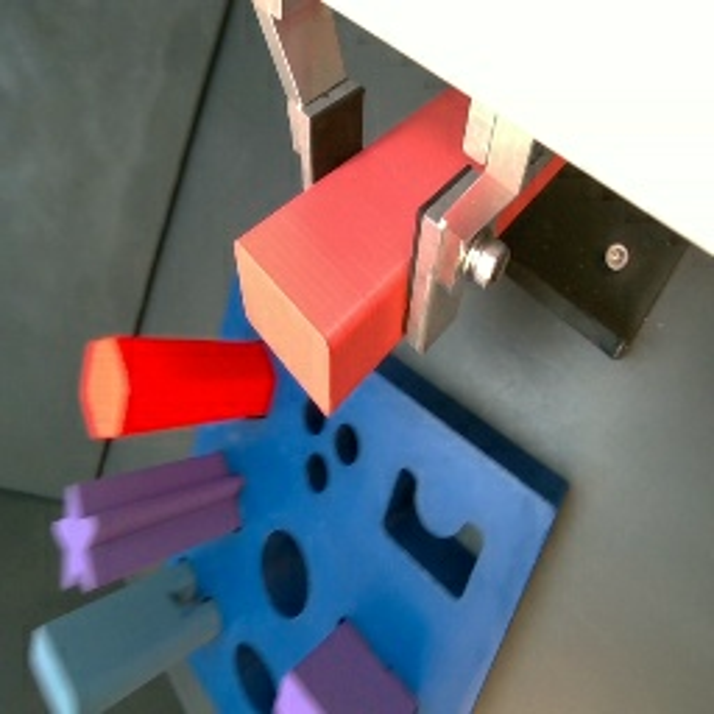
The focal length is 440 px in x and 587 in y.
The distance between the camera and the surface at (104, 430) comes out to 0.22 meters.
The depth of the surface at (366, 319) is 0.12 meters.
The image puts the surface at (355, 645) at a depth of 0.24 meters.
